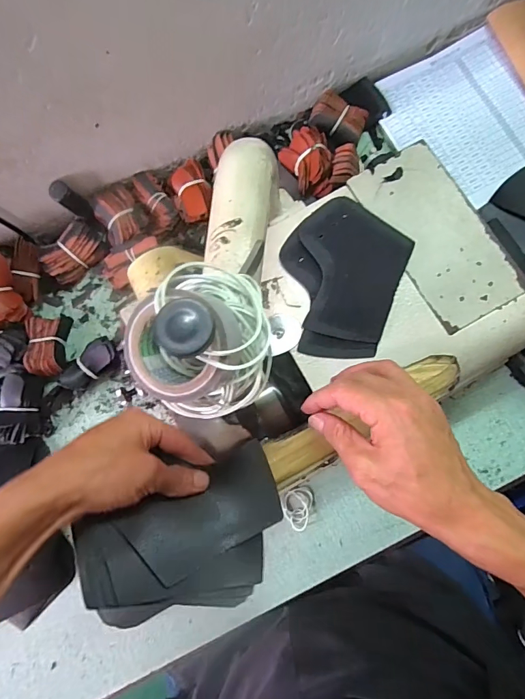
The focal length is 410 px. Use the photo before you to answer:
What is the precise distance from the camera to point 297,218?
39.7 cm

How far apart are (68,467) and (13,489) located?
0.032m

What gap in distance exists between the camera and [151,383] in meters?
0.178

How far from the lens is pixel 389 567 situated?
18.64 inches

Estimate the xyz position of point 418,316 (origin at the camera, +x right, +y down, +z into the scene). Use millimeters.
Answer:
(141, -30, 372)

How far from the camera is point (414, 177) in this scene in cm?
39.9

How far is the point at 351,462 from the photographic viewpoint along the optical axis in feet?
0.925

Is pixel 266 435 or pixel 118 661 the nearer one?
pixel 266 435

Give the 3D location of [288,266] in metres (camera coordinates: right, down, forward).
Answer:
(0.024, -0.078, 0.387)

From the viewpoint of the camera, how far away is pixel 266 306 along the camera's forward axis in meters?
0.382

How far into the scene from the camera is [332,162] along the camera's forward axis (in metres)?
0.499

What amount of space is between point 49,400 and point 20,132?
300mm

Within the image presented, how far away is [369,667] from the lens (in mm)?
361

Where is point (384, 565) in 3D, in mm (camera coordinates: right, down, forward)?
(141, 250, 477)

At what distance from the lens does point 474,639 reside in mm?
391

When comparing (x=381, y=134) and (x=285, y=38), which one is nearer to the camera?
(x=285, y=38)

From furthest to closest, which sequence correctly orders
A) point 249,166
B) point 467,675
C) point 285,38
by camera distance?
point 285,38, point 467,675, point 249,166

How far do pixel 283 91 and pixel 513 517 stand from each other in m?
0.528

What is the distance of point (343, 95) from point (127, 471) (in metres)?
0.561

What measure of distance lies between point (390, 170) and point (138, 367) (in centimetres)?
33.7

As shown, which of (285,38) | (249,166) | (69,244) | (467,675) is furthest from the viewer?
(69,244)

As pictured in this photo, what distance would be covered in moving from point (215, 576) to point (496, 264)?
357 millimetres

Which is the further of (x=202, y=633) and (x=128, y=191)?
(x=128, y=191)
